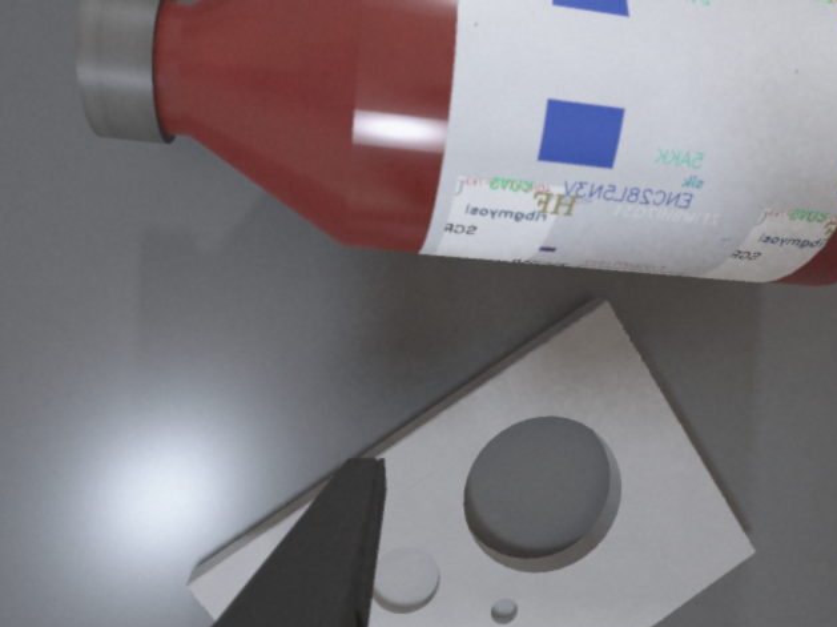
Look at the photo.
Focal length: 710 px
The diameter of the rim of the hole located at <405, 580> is 0.020 meters.
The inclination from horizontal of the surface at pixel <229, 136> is 53 degrees.
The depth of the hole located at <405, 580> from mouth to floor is 0.003 meters.
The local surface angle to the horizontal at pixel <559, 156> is 19 degrees.
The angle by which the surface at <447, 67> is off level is 1 degree.
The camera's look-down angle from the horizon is 80 degrees.
